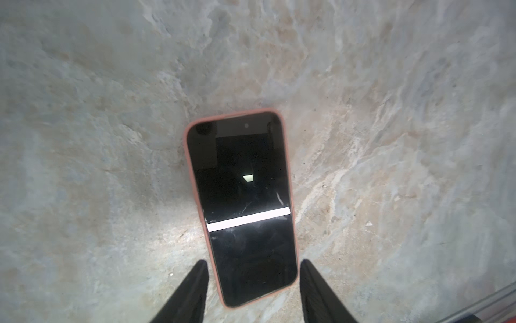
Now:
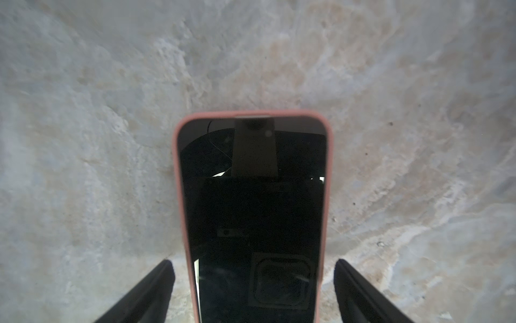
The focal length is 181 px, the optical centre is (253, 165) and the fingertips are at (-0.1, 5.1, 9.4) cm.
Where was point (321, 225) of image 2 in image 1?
[288, 182]
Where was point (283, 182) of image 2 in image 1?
[259, 157]
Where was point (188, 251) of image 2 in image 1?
[204, 225]
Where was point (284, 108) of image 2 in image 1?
[251, 108]
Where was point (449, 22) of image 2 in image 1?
[332, 50]
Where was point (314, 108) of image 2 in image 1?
[270, 106]
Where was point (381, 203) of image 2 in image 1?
[319, 159]
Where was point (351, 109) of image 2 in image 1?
[291, 104]
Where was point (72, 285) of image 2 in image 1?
[100, 284]
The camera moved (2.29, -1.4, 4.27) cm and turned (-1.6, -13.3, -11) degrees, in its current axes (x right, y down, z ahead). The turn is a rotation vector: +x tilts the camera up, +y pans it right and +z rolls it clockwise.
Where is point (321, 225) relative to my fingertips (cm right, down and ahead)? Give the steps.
In image 1: (288, 182)
Lens distortion: small
Corrected for the turn = (288, 182) rotated by (1.6, 13.3, 11) degrees = (330, 189)
Disparity in y = 189 - 225 = -36 px
Pixels from centre = 189 - 165 = 24 px
Depth = (focal length · move down - pixels from centre · move ahead) / disparity = (181 · (-1.4) - 24 · 4.27) / (-36) = (-253.4 - 102.48) / (-36) = -355.88 / (-36) = 9.9 cm
Right of the camera ≈ 3.7 cm
Down from the camera ≈ 3.0 cm
From the fingertips = (right, down, depth) - fingertips = (3.7, 3.0, 9.9) - (-0.1, 5.1, 9.4) = (3.8, -2.1, 0.5) cm
Between the fingers? maybe
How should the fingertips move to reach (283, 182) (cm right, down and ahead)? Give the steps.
In image 1: (259, 157)
Lens distortion: small, but non-square pixels can throw off triangulation
Depth by eye ≈ 8.8 cm
Right of the camera = (x - centre x) · depth / focal length = (283 - 253) · 8.8 / 181 = 1.5 cm
Down from the camera = (y - centre y) · depth / focal length = (182 - 165) · 8.8 / 181 = 0.8 cm
From the fingertips = (right, down, depth) - fingertips = (1.5, 0.8, 8.8) - (-0.1, 5.1, 9.4) = (1.6, -4.3, -0.6) cm
Between the fingers? no
